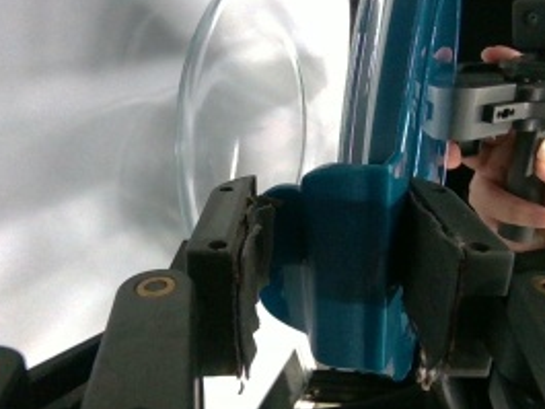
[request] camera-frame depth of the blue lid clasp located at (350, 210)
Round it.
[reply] I'd say 9 cm.
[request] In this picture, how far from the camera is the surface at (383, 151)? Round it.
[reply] I'd estimate 10 cm.
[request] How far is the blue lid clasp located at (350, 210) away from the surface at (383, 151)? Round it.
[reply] My estimate is 2 cm.
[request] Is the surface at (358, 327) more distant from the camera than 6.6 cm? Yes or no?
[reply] yes
